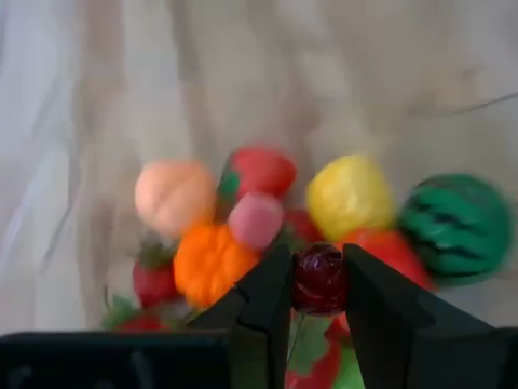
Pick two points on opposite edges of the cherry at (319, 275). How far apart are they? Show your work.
Physical size ≈ 2.0 cm
Opposite edges: (319, 243), (319, 314)
Apparent size = 314 - 243 = 71 px
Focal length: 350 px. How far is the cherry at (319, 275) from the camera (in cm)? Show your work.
Distance from the camera = focal length × physical size / apparent size = 350 × 2.0 / 71 = 9.9 cm
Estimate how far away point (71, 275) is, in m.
0.252
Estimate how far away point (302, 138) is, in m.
0.273
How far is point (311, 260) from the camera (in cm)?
9.9
